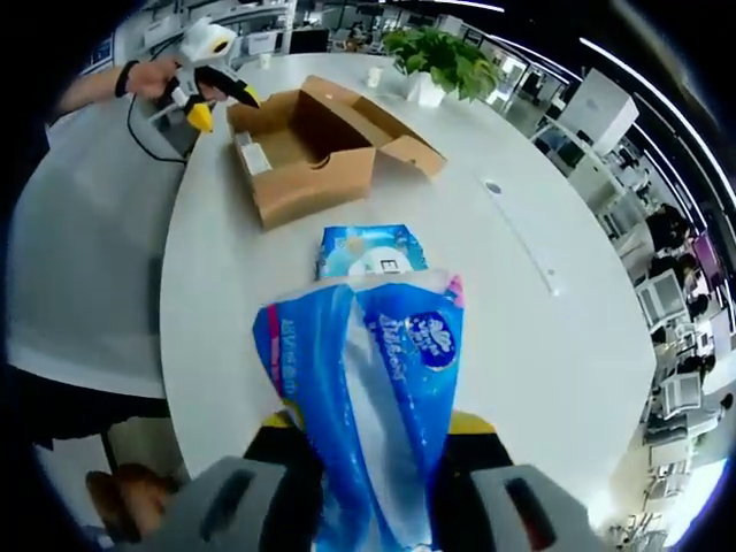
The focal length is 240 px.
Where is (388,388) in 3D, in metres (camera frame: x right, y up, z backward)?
(0.003, -0.029, -0.072)

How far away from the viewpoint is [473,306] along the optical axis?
29.6 cm

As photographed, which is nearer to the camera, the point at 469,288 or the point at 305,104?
the point at 469,288

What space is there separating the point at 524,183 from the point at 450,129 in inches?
10.08

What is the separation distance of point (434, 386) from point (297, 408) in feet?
0.15

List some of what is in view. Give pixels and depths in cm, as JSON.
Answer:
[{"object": "blue tissue pack", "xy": [368, 380], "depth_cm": 7.3}]

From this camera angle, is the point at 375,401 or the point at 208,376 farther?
the point at 208,376

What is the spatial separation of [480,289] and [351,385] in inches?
11.15

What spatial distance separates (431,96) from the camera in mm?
566

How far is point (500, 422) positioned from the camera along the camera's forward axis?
9.25 inches

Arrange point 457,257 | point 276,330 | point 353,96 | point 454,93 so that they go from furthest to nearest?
point 454,93 → point 353,96 → point 457,257 → point 276,330

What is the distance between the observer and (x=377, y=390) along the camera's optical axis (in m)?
0.07

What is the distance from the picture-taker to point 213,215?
0.28 m

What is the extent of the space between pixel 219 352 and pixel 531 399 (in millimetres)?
381

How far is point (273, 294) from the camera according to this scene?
24.8 cm

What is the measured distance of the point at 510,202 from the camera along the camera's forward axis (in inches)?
17.10

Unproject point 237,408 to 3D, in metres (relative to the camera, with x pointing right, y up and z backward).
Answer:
(-0.137, -0.111, -0.189)

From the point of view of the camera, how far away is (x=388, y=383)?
0.07m
